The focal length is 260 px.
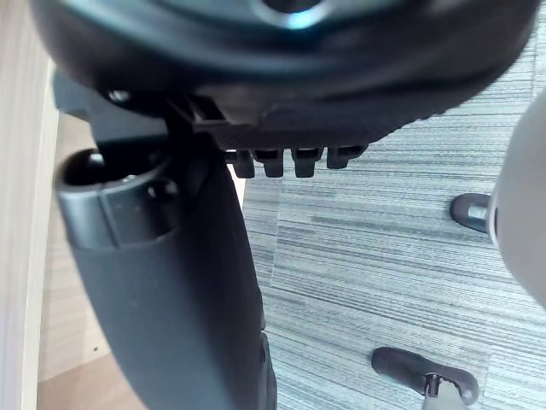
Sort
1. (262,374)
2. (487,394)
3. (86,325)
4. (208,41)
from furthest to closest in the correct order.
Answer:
(86,325) → (487,394) → (262,374) → (208,41)

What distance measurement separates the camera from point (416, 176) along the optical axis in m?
0.543

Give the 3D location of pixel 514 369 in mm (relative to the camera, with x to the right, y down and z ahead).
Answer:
(431, 296, 457)

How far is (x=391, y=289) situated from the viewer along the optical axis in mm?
554

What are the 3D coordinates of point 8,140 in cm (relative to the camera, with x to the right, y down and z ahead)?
(-28.4, -7.1, 26.3)

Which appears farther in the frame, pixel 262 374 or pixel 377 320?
pixel 377 320

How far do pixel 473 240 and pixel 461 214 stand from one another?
0.058 meters

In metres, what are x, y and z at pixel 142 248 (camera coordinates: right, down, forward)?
(-0.028, 0.008, 0.052)

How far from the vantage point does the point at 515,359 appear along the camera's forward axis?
1.501 ft

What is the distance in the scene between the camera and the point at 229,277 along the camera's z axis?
0.066 m

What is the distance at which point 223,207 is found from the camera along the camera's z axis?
0.065 meters

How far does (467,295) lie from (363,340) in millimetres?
232

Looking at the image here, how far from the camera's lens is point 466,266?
499 millimetres

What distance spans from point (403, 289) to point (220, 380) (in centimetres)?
56.9

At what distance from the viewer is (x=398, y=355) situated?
540 millimetres

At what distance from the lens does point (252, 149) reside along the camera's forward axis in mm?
81

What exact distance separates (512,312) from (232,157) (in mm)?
614

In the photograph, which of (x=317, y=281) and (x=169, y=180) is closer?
(x=169, y=180)

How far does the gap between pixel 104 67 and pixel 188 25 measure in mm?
18

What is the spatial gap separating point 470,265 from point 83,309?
0.884 m

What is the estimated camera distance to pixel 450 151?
0.519m

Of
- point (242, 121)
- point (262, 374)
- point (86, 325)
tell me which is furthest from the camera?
point (86, 325)

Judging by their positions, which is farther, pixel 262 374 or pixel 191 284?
pixel 262 374
